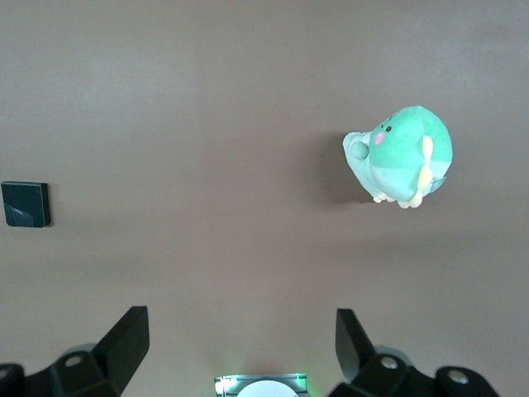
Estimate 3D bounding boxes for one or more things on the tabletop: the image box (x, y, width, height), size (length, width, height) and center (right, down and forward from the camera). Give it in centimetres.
1. teal dinosaur plush toy: [343, 106, 109, 102]; [12.4, 10.5, 18.5]; [18.6, -6.7, 48.3] cm

